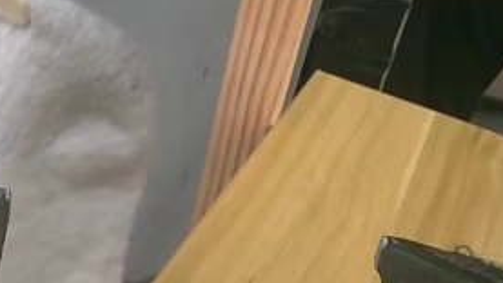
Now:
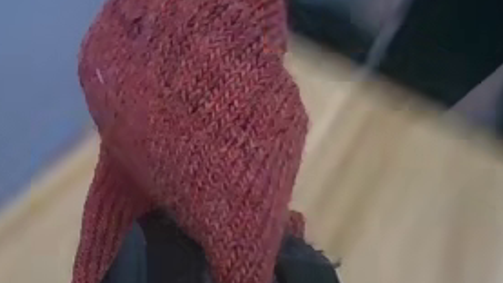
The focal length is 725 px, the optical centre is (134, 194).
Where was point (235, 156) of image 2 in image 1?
moved
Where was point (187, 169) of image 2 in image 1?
moved
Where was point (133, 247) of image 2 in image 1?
on the gripper
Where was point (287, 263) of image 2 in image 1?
on the gripper
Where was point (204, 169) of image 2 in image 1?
moved
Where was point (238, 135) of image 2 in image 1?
moved
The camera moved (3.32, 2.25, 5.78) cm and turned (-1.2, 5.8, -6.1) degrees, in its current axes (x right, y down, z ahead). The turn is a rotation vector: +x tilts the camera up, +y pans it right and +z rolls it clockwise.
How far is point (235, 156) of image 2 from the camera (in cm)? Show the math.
Match in image 1: it moved, so can't triangulate
Depth ~ 7.7 cm
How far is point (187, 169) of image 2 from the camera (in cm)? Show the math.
Match in image 1: it moved, so can't triangulate
Depth ~ 7.6 cm
